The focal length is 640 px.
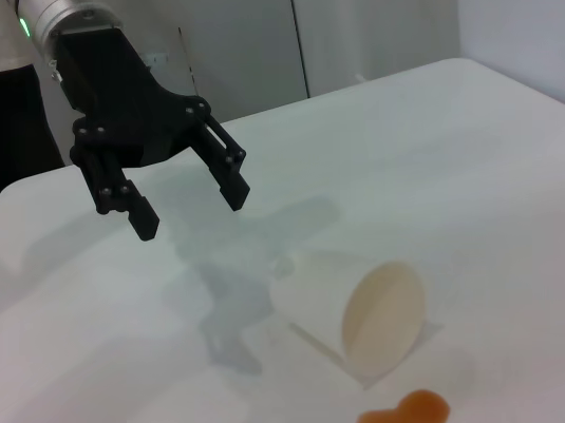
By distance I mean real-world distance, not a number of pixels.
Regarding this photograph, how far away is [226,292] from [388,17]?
2.380ft

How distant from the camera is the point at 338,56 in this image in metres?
1.382

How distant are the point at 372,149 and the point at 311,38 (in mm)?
933

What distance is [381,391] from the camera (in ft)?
1.295

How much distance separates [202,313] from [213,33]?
1.262m

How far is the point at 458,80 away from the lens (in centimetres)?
79.3

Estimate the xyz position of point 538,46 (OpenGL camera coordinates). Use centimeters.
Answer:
(28.0, 18.1, -71.2)

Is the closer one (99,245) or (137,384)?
(137,384)

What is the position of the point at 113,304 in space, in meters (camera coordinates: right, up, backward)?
(-0.136, -0.075, -0.515)

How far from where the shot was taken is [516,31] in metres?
0.741

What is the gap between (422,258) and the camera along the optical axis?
1.641 ft

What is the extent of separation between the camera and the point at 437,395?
385 millimetres

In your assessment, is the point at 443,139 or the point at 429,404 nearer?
the point at 429,404

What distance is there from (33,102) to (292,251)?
829mm

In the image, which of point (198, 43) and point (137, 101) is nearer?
point (137, 101)

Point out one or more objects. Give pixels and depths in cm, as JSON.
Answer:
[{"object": "whitish cup", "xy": [362, 313], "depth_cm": 45.1}]

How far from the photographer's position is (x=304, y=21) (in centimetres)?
154.7

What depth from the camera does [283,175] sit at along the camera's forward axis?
0.658 metres
